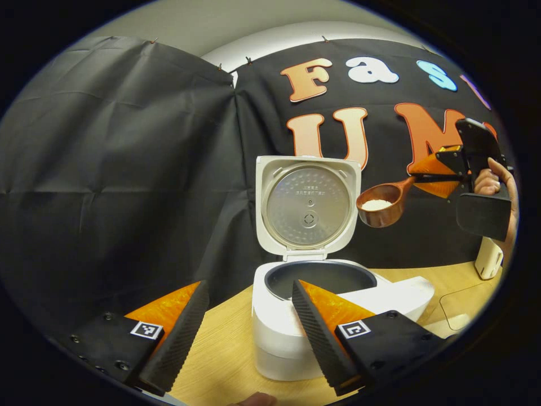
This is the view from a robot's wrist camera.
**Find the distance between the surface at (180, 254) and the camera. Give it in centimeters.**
Its depth is about 59.3 cm.

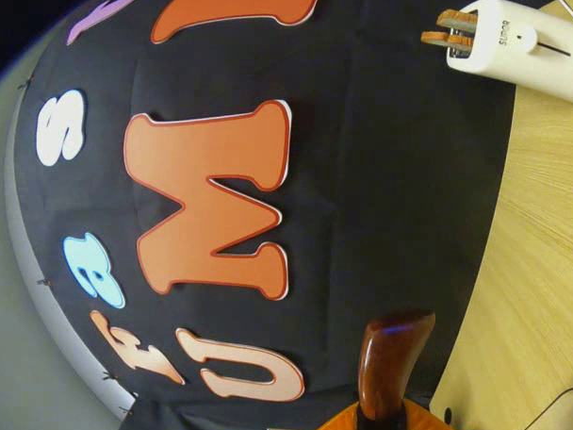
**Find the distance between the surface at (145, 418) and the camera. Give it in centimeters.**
Its depth is about 90.7 cm.

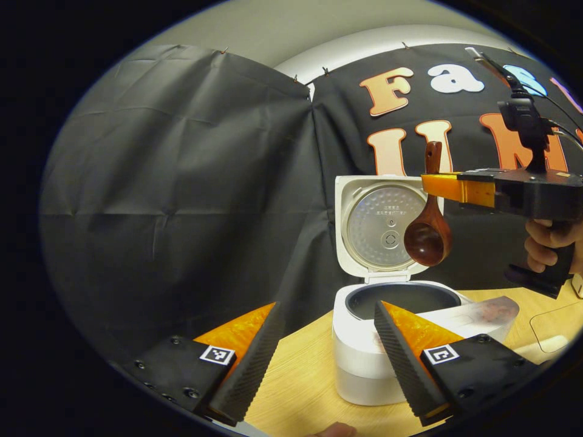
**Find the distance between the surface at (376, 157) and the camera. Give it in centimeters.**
Its depth is about 68.5 cm.

